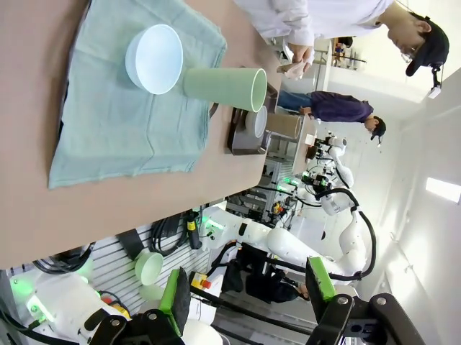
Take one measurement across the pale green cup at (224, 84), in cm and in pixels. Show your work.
Physical size ≈ 6.9 cm
Endpoints: (224, 104), (225, 68)
Apparent size = sqrt((225 - 224)^2 + (104 - 68)^2) = 36 px
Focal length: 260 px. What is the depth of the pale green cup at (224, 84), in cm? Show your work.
Distance from the camera = focal length * physical size / apparent size = 260 * 6.9 / 36 = 49.8 cm
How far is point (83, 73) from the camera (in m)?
0.312
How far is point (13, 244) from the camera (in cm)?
28.1
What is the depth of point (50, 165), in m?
0.327
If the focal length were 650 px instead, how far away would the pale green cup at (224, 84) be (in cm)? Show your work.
Distance from the camera = focal length * physical size / apparent size = 650 * 6.9 / 36 = 124.6 cm
